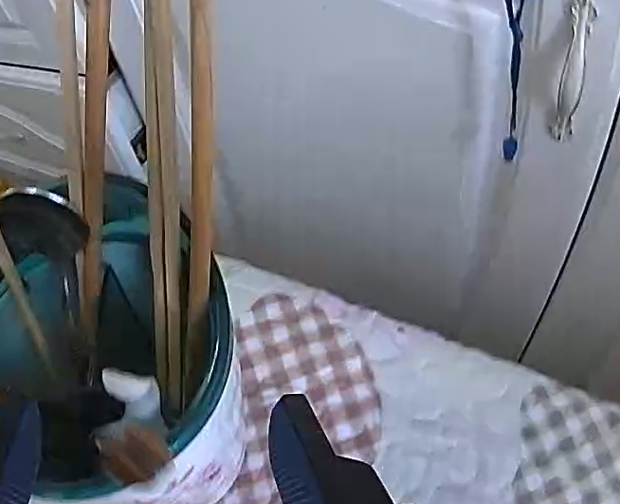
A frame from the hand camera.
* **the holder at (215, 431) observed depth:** 8.1 inches
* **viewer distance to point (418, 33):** 14.3 inches
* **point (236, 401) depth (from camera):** 9.1 inches
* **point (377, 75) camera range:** 16.1 inches
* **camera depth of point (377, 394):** 12.1 inches
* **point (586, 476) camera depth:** 10.5 inches
